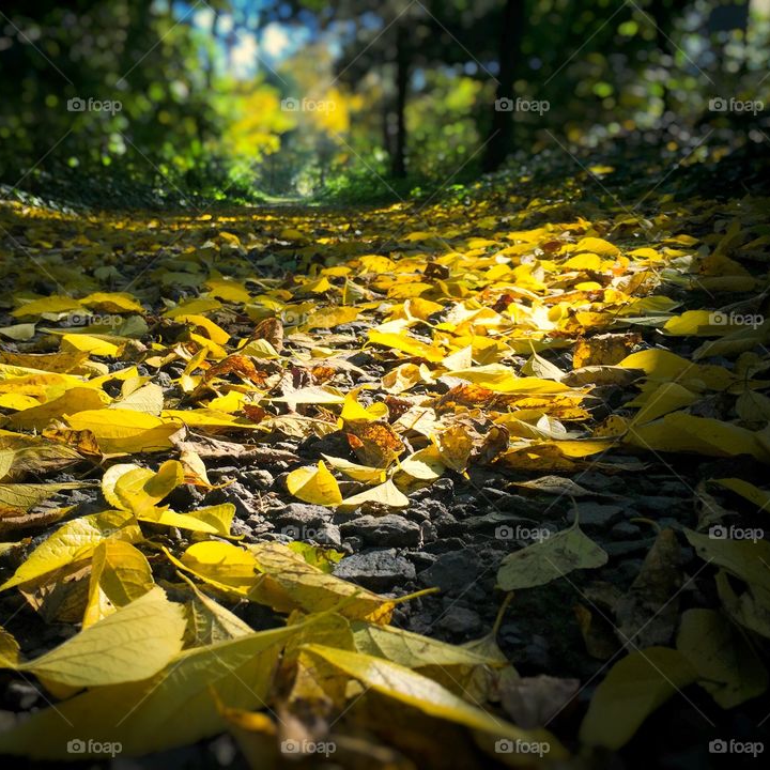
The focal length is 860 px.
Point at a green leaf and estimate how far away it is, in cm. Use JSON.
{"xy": [633, 694], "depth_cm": 22.9}
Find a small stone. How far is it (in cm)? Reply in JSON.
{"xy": [375, 569], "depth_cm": 29.8}
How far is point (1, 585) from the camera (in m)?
0.284
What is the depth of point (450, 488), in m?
0.357
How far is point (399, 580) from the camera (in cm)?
29.4
